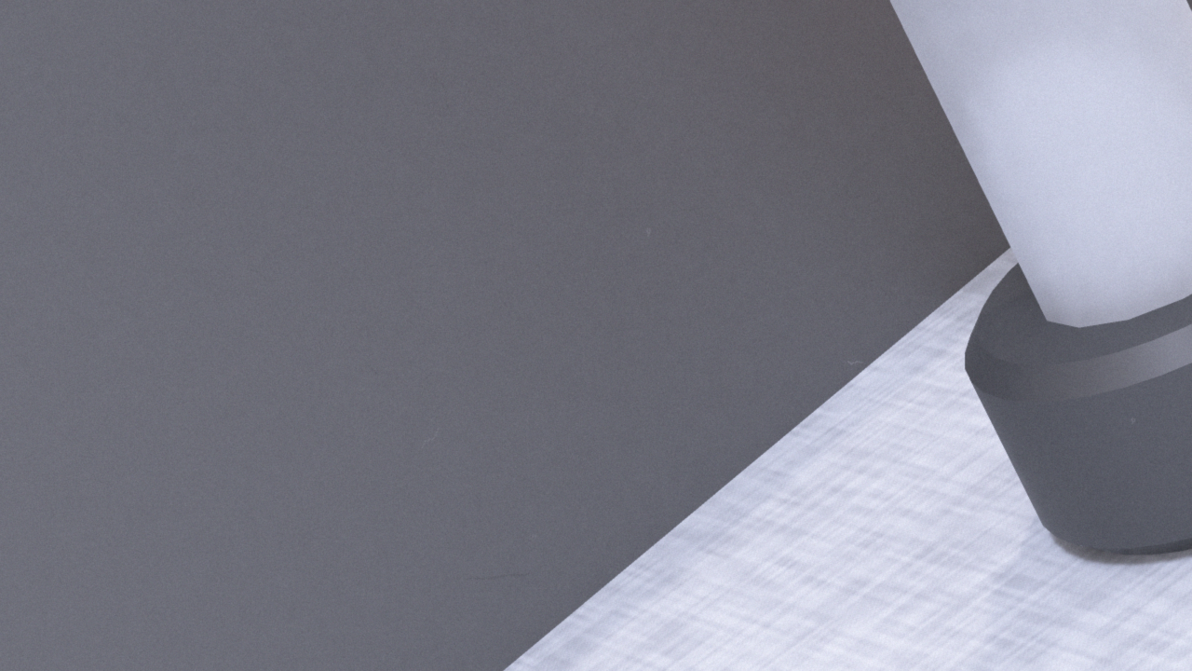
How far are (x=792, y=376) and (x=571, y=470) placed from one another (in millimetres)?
49

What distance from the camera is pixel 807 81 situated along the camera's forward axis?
876 mm

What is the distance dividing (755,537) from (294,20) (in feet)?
0.38

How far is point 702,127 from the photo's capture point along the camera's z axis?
863mm

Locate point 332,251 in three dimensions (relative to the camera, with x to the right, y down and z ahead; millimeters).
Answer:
(-43, -14, 821)

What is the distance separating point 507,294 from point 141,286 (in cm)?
7.0

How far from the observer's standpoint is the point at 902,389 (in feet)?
2.85

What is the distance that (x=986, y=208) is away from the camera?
0.90 metres

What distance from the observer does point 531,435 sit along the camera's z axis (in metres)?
0.84

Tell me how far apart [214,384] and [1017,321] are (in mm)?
131

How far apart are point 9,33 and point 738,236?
0.478 feet

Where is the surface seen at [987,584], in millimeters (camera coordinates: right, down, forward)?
(61, 39, 786)

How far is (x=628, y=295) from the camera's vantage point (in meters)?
0.85

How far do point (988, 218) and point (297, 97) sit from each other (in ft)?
0.48

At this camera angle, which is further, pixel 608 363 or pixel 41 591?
pixel 608 363

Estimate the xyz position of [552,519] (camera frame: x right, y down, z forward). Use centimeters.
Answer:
(-0.7, 3.1, 84.8)

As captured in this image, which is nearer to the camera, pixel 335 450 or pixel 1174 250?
pixel 1174 250

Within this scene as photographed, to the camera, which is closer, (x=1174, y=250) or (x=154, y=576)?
(x=1174, y=250)

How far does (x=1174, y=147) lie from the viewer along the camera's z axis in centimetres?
75.0

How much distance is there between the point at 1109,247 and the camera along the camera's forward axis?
75.4cm

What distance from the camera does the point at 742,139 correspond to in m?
0.87
